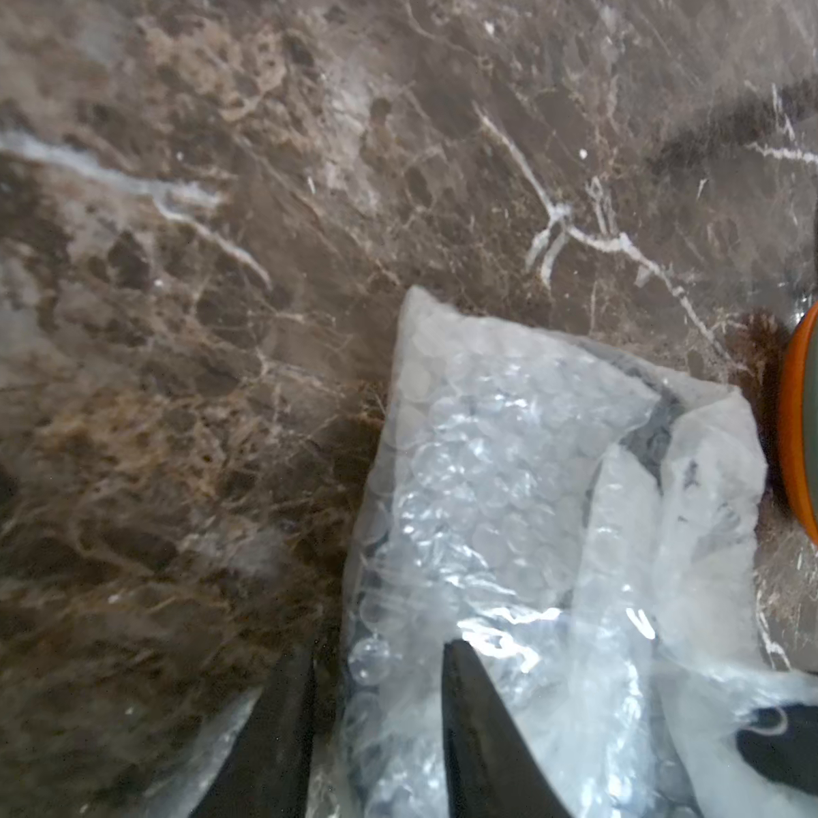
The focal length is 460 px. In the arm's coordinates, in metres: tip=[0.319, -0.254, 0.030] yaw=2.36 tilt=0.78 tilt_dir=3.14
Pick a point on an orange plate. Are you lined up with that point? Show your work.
Orange plate: at (795, 359)
Spot straight below the gripper: (369, 664)
Gap right in the picture ≈ 0.284 m
Gap up in the picture ≈ 0.083 m
Picture right, in the arm's axes = (cos(yaw), sin(yaw)) = (cos(2.36), sin(2.36)) = (-0.710, 0.704)
Picture up, in the arm's axes = (-sin(yaw), cos(yaw)) = (-0.704, -0.710)
Move = gap right * picture right + gap up * picture up = 0.284 * (-0.710, 0.704) + 0.083 * (-0.704, -0.710) = (-0.260, 0.141) m
Target = tip + move = (0.319, -0.254) + (-0.260, 0.141) = (0.059, -0.113) m
Distance to move = sqrt((-0.260)^2 + 0.141^2) = 0.296 m
Lined up (within 0.02 m)? 0.296 >= 0.02, so no
